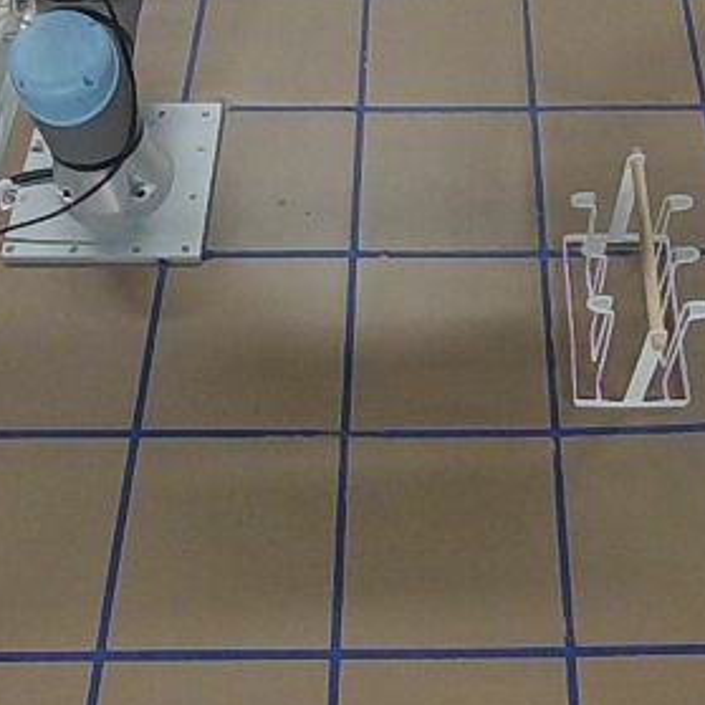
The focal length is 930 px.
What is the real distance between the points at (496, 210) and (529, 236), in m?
0.06
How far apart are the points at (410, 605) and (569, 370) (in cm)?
32.2
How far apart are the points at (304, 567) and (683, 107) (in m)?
0.80
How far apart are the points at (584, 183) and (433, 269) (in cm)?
24.1
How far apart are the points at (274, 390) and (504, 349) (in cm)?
27.5
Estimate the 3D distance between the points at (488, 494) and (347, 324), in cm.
26.8
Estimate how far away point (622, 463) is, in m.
1.04
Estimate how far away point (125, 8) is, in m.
1.11
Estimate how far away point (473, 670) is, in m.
0.94
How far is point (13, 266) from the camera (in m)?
1.17
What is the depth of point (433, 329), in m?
1.13
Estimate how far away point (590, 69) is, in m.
1.34
